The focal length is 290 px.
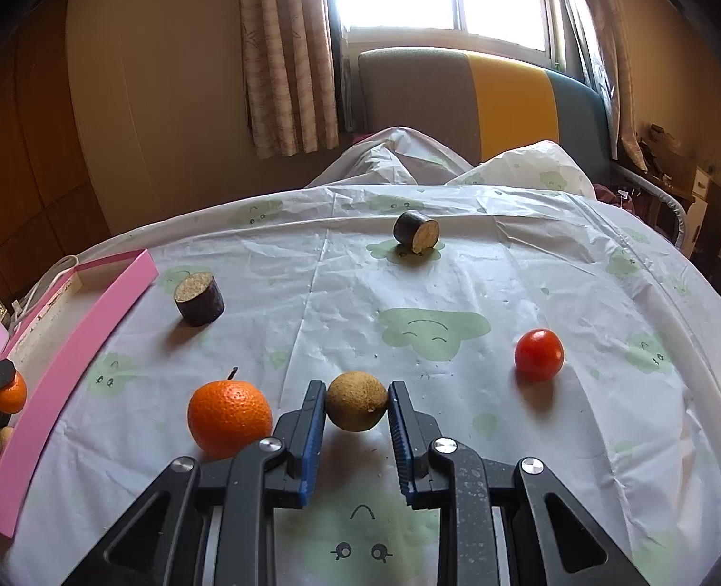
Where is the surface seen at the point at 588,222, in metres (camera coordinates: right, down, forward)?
(0.295, -0.097, 0.286)

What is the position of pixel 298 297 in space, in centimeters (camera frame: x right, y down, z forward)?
(-4.4, 0.3, 20.9)

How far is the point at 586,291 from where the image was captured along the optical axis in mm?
191

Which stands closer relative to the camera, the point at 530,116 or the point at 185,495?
the point at 185,495

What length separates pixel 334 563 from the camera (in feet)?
0.24

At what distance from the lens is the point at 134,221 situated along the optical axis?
1.20m

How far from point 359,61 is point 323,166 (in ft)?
1.48

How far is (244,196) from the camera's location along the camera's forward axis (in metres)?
1.16

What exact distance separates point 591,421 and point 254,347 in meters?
0.20

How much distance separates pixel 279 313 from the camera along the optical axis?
0.20 m

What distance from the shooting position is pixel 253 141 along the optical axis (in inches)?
36.82

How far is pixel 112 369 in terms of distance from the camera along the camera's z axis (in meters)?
0.16

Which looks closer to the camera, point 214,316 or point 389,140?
point 214,316

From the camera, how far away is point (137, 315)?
20.7cm

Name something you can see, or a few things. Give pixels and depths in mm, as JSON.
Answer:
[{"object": "small tan-brown fruit", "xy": [356, 400], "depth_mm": 105}, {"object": "red tomato", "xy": [539, 354], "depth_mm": 127}, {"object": "mandarin", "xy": [229, 417], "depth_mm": 100}]

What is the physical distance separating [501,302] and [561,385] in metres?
0.08

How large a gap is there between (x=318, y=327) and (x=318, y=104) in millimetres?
936

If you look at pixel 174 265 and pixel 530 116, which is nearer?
pixel 174 265
